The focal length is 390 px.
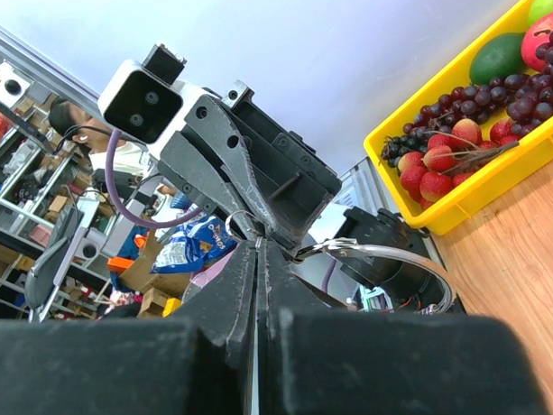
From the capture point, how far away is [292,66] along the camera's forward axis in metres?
0.659

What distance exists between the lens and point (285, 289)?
95 millimetres

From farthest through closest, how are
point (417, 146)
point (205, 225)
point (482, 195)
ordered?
point (205, 225) → point (417, 146) → point (482, 195)

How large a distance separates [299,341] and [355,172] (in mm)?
764

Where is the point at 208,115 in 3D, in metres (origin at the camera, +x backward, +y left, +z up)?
(-0.227, 0.040, 0.054)

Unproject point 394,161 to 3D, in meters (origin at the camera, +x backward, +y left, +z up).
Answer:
(-0.641, -0.192, 0.076)

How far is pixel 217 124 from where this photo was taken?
223mm

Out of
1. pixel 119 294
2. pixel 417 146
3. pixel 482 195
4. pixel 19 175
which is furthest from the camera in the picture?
pixel 19 175

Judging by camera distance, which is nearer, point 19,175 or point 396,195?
point 396,195

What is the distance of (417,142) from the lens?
2.036ft

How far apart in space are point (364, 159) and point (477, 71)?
0.824 feet

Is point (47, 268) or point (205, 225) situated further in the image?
point (205, 225)

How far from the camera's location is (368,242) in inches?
17.86

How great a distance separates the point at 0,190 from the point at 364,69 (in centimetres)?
431.2

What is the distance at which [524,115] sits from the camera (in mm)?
485

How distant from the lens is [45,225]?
391.3cm

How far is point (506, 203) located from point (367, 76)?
1.021 feet

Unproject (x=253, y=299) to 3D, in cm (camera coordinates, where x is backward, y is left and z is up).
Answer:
(-9.0, 0.6, -2.1)

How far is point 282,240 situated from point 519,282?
0.389m

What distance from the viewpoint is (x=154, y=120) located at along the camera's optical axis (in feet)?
0.837

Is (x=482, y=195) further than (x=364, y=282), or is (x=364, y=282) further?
(x=482, y=195)

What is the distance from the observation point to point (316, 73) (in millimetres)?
668

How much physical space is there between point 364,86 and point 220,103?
1.675 ft
